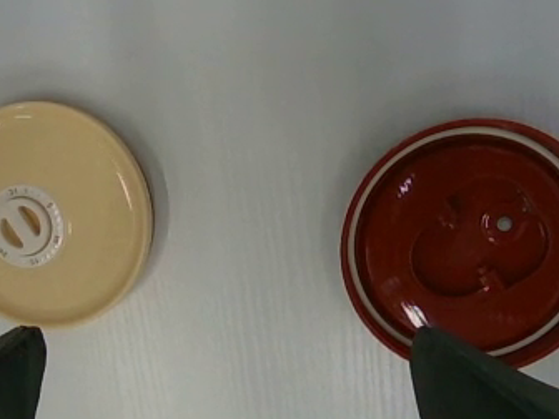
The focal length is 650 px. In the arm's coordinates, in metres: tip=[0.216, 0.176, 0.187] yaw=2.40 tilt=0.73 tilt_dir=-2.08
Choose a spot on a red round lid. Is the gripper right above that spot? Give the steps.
Red round lid: at (476, 236)
Spot straight below the gripper: (301, 243)
Gap right in the image ≈ 0.081 m
Gap up in the image ≈ 0.005 m
Image right, in the arm's axes = (cos(yaw), sin(yaw)) = (cos(2.40), sin(2.40)) = (-0.737, 0.675)
Image up, in the arm's axes = (-sin(yaw), cos(yaw)) = (-0.675, -0.737)
Move = gap right * image right + gap up * image up = 0.081 * (-0.737, 0.675) + 0.005 * (-0.675, -0.737) = (-0.063, 0.051) m
Target = tip + move = (0.216, 0.176) + (-0.063, 0.051) = (0.153, 0.227) m
Distance to move = sqrt((-0.063)^2 + 0.051^2) = 0.081 m
Lined up (within 0.02 m)? 0.081 >= 0.02, so no
